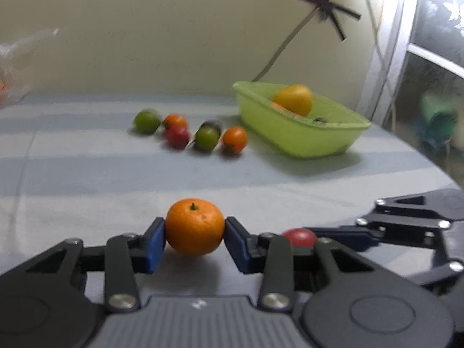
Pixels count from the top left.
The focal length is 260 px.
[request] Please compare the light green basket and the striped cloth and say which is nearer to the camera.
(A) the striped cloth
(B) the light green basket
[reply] A
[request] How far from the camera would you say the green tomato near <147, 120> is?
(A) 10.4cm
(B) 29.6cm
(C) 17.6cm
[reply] B
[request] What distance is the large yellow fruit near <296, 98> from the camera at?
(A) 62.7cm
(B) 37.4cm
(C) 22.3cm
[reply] B
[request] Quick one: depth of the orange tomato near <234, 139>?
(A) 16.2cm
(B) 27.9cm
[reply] B
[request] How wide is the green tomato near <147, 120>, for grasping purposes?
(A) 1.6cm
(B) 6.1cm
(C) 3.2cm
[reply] C
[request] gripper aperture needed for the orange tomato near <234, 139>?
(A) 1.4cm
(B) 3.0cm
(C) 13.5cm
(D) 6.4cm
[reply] B
